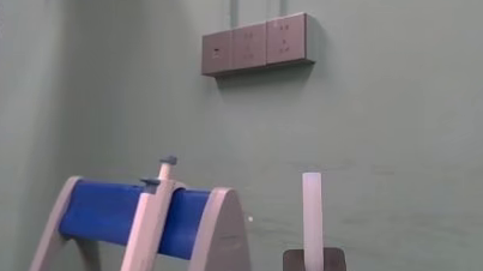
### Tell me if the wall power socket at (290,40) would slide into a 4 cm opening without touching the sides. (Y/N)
N.

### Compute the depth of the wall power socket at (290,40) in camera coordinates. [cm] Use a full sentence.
The wall power socket at (290,40) has a depth from the camera of 86.9 cm.

